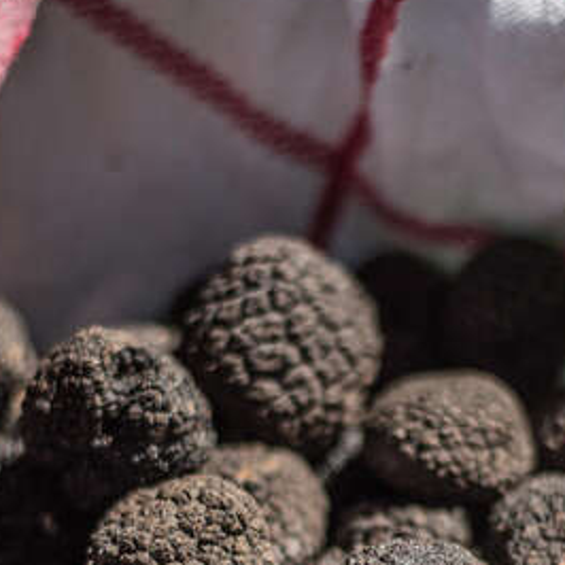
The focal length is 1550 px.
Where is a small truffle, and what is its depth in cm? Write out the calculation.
Pixel: (283, 345)
Edges: (241, 245), (328, 447)
Size in pixels = √((328 - 241)² + (447 - 245)²) = 220 px
Physical size ≈ 3.4 cm
Distance = focal length · physical size / size in pixels = 1550 · 3.4 / 220 = 24.0 cm
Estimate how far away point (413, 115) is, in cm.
26.0
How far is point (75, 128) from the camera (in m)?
0.27
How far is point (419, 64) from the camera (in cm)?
25.5
